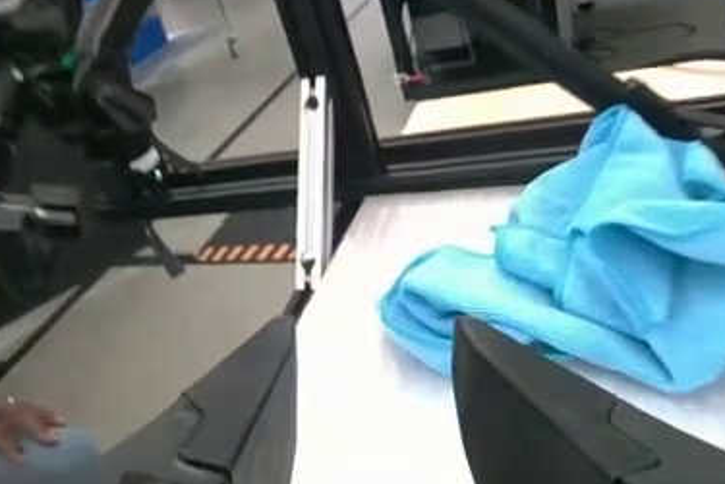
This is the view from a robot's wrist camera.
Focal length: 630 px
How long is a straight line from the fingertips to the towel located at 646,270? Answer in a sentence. Distance from the claw tips to the towel located at 646,270 is estimated at 209 millimetres.
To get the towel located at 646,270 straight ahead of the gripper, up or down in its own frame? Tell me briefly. Shift down.
